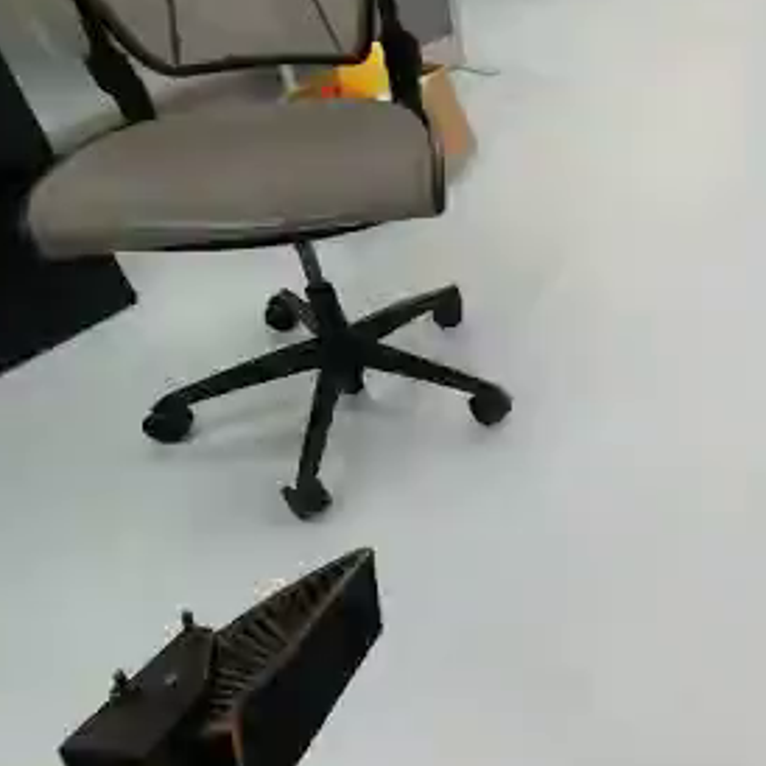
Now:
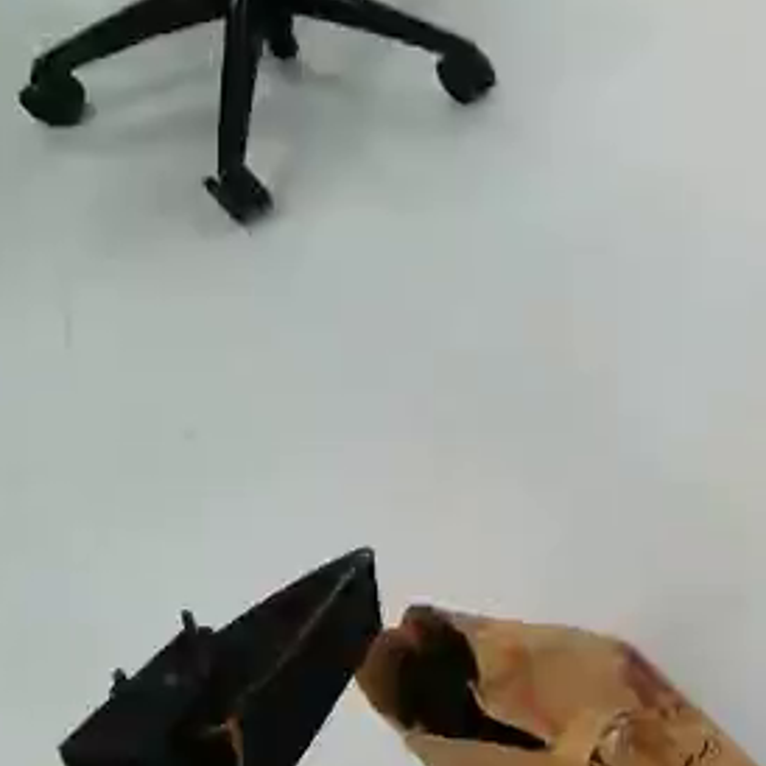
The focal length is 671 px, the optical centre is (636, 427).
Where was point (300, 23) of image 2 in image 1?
[369, 372]
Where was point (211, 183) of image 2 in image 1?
[287, 491]
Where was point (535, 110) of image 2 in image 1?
[546, 434]
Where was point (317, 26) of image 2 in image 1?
[381, 375]
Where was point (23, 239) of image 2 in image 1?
[123, 533]
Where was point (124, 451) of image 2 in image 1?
hidden
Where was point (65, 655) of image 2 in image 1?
out of view
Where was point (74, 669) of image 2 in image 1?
out of view
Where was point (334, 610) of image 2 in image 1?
on the gripper
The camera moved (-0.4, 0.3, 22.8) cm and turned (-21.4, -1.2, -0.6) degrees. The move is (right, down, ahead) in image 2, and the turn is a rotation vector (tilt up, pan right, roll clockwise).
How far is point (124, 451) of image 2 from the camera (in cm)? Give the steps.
Match in image 1: hidden, so can't triangulate
Depth ≈ 79.9 cm
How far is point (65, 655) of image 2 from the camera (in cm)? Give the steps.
Match in image 1: out of view, so can't triangulate
Depth ≈ 70.8 cm
